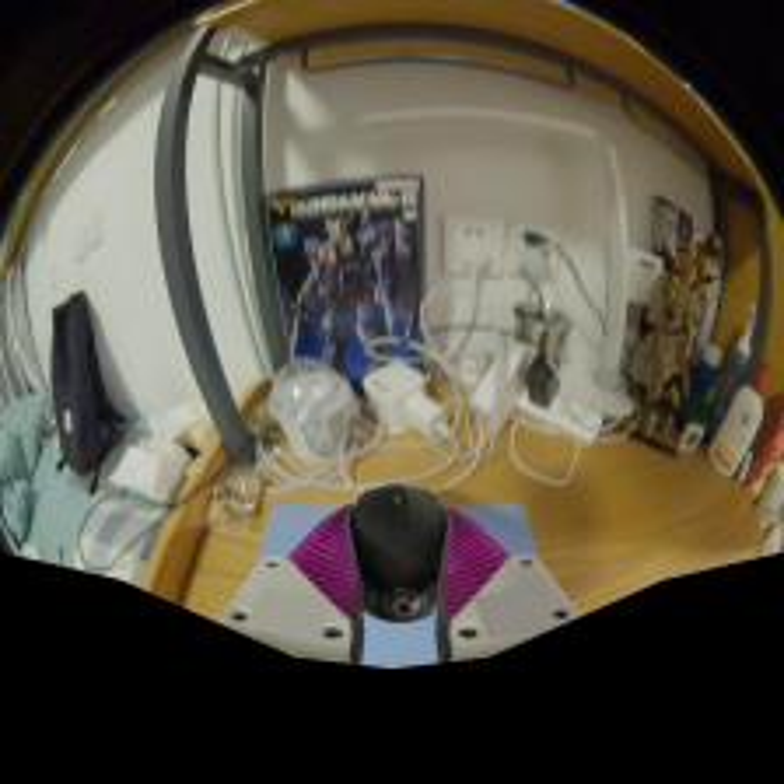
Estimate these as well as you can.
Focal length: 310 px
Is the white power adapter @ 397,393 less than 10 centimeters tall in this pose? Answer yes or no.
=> yes
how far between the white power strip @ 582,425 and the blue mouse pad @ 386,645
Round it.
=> Approximately 33 centimeters.
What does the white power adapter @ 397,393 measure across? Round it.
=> It's about 6 centimeters across.
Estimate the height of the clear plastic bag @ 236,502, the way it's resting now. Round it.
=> It stands 2 centimeters high.
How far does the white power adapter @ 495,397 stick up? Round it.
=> It stands 11 centimeters high.
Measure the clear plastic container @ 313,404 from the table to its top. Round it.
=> I'd say 10 centimeters.
